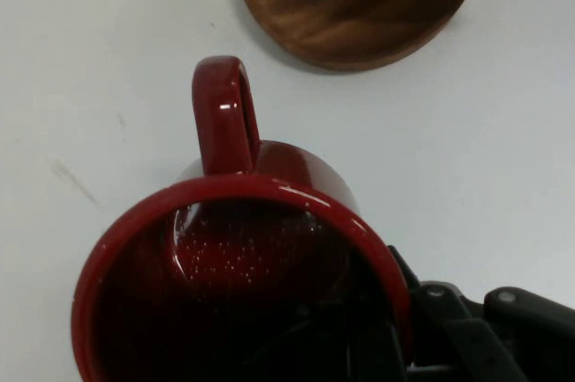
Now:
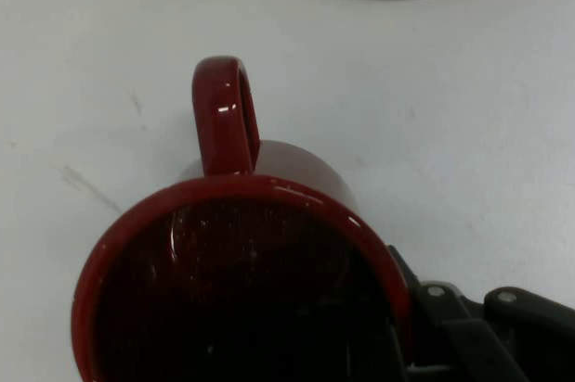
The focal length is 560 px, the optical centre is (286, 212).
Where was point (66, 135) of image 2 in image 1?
[63, 137]
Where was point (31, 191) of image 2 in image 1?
[26, 176]
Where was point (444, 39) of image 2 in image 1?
[352, 106]
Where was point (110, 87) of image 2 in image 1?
[104, 106]
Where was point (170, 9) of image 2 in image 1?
[160, 57]
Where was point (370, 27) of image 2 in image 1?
[302, 91]
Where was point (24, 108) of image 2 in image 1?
[33, 113]
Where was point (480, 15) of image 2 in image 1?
[378, 94]
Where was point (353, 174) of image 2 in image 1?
hidden
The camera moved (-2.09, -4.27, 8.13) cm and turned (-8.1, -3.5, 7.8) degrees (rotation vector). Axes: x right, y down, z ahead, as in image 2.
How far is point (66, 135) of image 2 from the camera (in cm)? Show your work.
Same point in image 1: (63, 137)
Lens distortion: small
Without the rotation = (63, 137) rotated by (8.1, 3.5, -7.8) degrees = (83, 86)
Shift in y = 86 - 135 = -49 px
Pixels from centre = 86 - 212 = -126 px
Depth = (focal length * move down - pixels from centre * move ahead) / shift = (560 * (-4.27) - (-126) * 8.13) / (-49) = (-2391.2 - (-1024.38)) / (-49) = -1366.82 / (-49) = 27.9 cm
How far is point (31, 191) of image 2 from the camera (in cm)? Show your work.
Same point in image 1: (26, 176)
Lens distortion: small
Without the rotation = (26, 176) rotated by (8.1, 3.5, -7.8) degrees = (55, 131)
Shift in y = 131 - 191 = -60 px
Pixels from centre = 131 - 212 = -81 px
Depth = (focal length * move down - pixels from centre * move ahead) / shift = (560 * (-4.27) - (-81) * 8.13) / (-60) = (-2391.2 - (-658.53)) / (-60) = -1732.67 / (-60) = 28.9 cm
